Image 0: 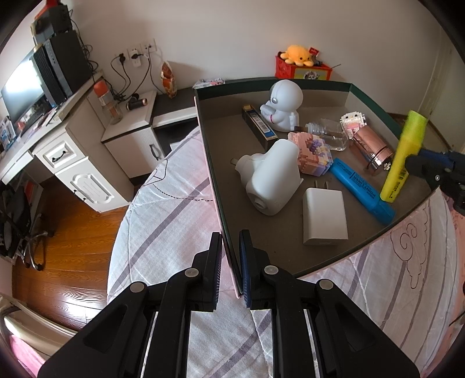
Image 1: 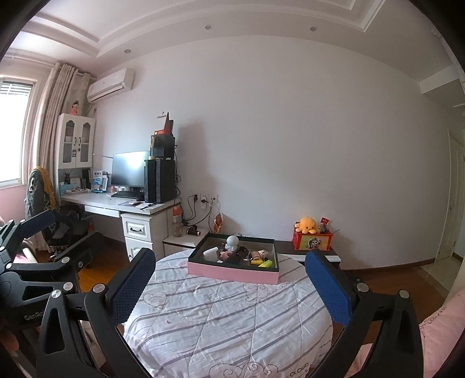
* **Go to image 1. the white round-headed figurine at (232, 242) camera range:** 0.671 metres
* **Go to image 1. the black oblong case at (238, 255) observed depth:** 0.587 metres
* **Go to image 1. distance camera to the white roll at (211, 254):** 0.582 metres
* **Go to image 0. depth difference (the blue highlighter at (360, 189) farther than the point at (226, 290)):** 0.023 metres
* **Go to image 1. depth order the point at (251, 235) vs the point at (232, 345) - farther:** the point at (251, 235)
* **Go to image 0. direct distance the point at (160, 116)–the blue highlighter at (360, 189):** 0.916 metres
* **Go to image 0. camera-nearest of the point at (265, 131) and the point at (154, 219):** the point at (154, 219)
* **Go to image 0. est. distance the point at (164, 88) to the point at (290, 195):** 1.123 metres
